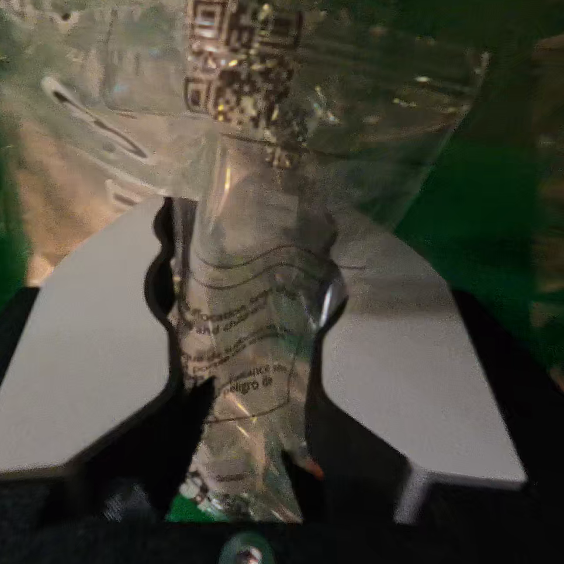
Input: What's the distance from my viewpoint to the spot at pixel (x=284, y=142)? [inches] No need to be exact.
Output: approx. 3 inches
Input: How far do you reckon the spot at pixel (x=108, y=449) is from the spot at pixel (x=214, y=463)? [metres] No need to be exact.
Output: approx. 0.07 metres
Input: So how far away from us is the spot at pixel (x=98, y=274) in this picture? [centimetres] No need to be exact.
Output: approx. 9 centimetres
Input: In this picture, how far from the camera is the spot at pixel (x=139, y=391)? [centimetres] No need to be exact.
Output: approx. 7 centimetres
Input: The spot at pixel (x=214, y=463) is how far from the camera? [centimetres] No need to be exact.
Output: approx. 13 centimetres
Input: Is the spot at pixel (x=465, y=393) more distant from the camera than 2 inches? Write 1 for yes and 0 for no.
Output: 1
